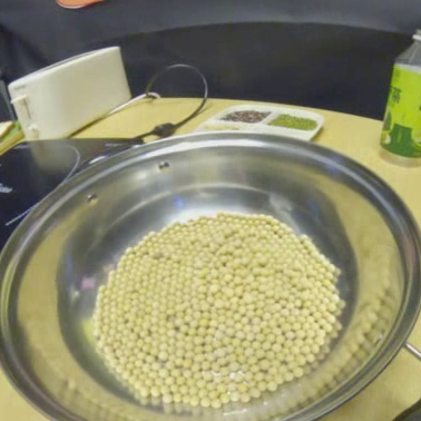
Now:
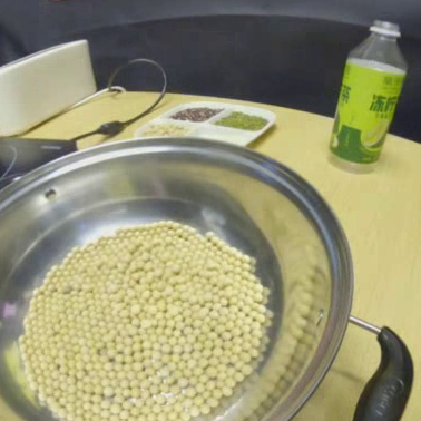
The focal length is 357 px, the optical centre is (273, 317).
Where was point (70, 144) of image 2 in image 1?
[134, 140]
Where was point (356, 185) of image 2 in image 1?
[409, 177]
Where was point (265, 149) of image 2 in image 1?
[327, 144]
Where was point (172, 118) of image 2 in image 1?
[223, 120]
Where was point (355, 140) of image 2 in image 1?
[406, 137]
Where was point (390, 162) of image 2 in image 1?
out of view
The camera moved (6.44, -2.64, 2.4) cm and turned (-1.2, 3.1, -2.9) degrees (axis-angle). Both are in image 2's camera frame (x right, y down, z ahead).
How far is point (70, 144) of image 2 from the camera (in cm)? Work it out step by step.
In image 1: (134, 140)
Lens distortion: too large to triangulate
Depth by eye ≈ 31.2 cm
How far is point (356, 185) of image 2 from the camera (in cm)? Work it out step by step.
In image 1: (409, 177)
Lens distortion: too large to triangulate
Depth by eye ≈ 37.2 cm
